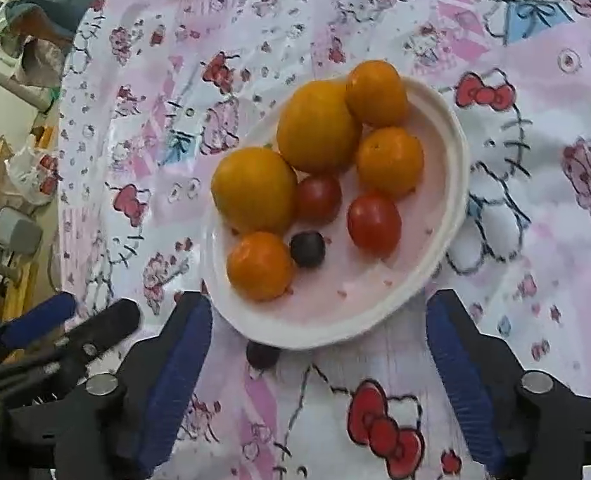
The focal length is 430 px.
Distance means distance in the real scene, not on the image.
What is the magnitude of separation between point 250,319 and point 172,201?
15.5 centimetres

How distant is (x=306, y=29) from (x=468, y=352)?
33.0 cm

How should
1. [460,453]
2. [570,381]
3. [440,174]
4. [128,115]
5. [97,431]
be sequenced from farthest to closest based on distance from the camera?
[128,115], [440,174], [460,453], [570,381], [97,431]

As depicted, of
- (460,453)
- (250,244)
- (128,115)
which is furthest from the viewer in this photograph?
(128,115)

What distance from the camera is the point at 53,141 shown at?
2118mm

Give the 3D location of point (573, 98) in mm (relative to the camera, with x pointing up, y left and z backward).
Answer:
(77, -158, -200)

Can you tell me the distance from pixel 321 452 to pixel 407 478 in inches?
2.16

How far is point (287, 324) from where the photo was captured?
260 millimetres

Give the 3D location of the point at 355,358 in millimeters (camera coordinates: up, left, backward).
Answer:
(-69, -34, -243)

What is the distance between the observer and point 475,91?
0.806 feet

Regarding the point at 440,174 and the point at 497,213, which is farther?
the point at 440,174

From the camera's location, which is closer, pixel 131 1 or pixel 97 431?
pixel 97 431

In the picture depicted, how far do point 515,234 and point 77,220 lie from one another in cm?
48.8

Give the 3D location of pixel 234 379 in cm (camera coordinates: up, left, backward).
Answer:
(-9.7, 4.3, -29.0)

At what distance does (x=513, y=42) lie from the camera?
0.236 metres

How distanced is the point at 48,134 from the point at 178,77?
2.189 metres

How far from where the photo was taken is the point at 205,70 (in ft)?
1.381

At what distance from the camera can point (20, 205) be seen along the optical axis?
1854mm

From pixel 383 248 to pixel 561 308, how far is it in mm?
106

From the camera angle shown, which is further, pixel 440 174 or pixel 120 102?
pixel 120 102

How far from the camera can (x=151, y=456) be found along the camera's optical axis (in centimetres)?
7.1

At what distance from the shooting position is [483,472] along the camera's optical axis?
17.5 centimetres

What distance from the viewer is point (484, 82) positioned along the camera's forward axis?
0.800 feet
